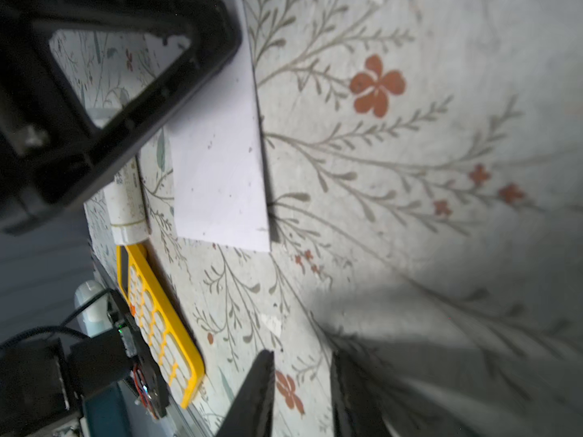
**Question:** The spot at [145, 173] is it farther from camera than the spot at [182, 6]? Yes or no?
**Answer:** yes

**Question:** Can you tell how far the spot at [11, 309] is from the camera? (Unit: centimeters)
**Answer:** 53.4 centimetres

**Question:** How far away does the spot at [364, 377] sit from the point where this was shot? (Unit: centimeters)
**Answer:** 9.1 centimetres

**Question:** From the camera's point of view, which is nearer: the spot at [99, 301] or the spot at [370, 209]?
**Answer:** the spot at [370, 209]

